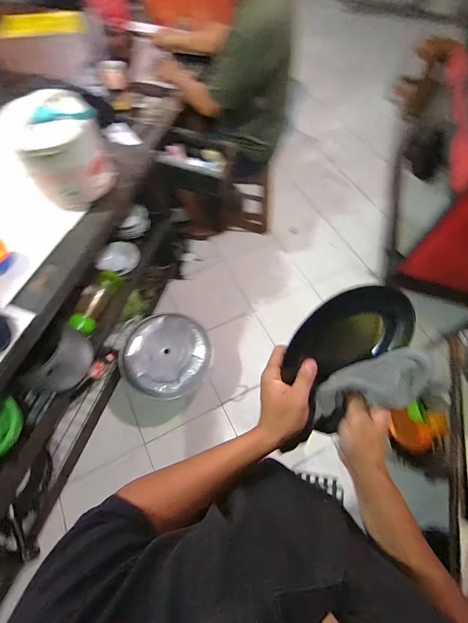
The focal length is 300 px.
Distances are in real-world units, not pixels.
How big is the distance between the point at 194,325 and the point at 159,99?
1132mm

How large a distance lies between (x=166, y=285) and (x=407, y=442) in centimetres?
154.3

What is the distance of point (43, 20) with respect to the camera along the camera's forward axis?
5.140 ft

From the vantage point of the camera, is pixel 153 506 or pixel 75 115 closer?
pixel 153 506

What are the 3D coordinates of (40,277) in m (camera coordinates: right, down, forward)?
(-0.602, -0.106, 0.949)

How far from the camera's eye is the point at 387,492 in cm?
37.1

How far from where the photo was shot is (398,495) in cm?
37.1

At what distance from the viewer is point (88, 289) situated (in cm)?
127.3

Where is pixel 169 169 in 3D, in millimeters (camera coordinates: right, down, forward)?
(-382, -840, 1796)

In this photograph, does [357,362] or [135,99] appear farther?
[135,99]

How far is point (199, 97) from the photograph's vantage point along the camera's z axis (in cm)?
148.7

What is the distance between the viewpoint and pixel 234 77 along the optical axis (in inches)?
54.60

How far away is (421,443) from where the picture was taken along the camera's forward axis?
58.05 inches

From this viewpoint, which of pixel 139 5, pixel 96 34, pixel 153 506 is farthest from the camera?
pixel 139 5

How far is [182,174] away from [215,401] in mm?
1350

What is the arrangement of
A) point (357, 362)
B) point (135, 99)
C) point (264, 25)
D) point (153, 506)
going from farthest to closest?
point (135, 99) → point (264, 25) → point (357, 362) → point (153, 506)

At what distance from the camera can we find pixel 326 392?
1.285 ft

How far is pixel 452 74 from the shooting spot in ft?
6.259

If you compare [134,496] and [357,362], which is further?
[357,362]

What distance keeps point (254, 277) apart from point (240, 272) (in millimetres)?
103

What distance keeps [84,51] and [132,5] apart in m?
0.459

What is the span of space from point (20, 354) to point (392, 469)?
4.739 ft

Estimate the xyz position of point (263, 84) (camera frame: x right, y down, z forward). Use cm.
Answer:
(13.4, -104.6, 139.8)
